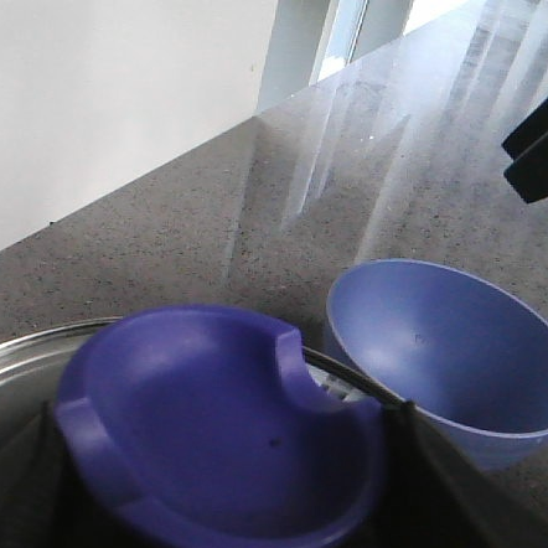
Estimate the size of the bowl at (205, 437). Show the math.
True span ≈ 5.9 cm
Edge pixels: (104, 330), (336, 543)
Apparent span = √((336 - 104)² + (543 - 330)²) = 315 px
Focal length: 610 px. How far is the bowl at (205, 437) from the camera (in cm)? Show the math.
Distance from the camera = focal length × true span / apparent span = 610 × 5.9 / 315 = 11.4 cm
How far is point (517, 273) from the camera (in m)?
0.55
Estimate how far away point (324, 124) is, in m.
0.75
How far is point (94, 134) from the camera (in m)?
0.49
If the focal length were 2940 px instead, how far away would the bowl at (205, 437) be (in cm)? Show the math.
Distance from the camera = focal length × true span / apparent span = 2940 × 5.9 / 315 = 55.1 cm
